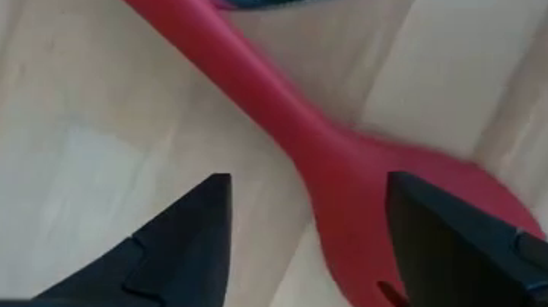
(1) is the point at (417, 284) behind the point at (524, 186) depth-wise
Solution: no
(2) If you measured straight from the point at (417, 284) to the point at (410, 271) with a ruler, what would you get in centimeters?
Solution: 0.4 cm
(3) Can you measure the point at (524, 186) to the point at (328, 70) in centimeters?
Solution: 6.3 cm
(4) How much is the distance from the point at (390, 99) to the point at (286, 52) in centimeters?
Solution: 2.9 cm
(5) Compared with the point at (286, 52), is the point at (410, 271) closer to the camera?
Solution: yes
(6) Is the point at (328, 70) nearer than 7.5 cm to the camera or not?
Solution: no
